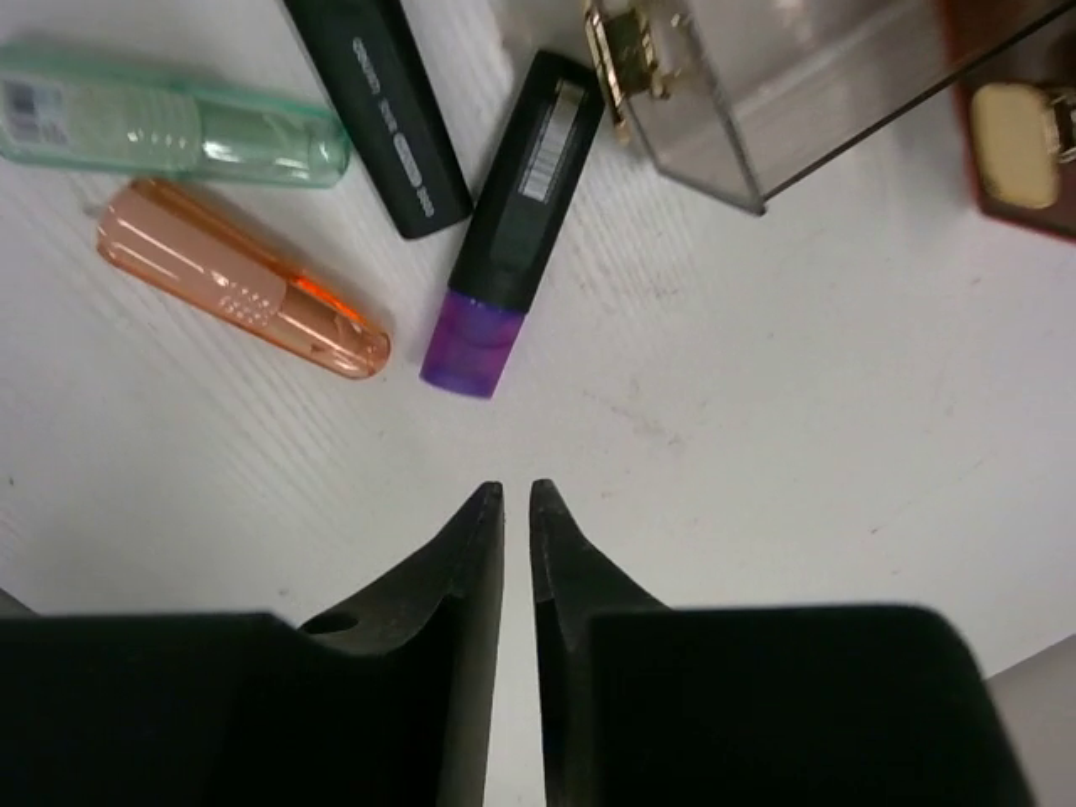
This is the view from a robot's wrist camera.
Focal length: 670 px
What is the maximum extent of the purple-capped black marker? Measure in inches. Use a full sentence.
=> A ruler laid along the purple-capped black marker would read about 4.1 in.
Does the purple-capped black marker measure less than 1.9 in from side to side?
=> Yes
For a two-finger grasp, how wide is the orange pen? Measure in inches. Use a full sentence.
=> The real-world width of the orange pen is close to 1.0 in.
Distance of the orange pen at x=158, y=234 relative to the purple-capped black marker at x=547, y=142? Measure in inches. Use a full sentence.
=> The real-world distance between the purple-capped black marker at x=547, y=142 and the orange pen at x=158, y=234 is approximately 4.3 in.
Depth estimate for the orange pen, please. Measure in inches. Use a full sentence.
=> The camera sees the orange pen at a depth of 7.0 in.
